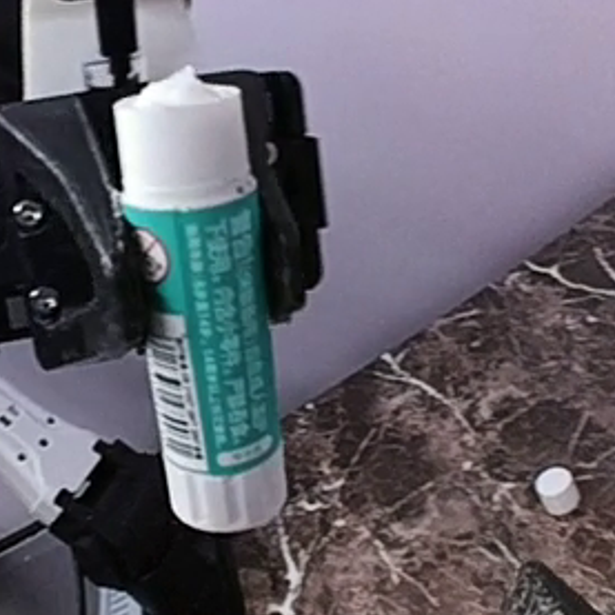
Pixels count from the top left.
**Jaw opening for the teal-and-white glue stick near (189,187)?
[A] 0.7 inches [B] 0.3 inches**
A

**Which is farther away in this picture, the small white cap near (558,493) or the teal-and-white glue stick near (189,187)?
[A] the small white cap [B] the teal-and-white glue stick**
A

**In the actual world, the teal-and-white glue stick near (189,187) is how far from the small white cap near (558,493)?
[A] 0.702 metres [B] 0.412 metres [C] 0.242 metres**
B

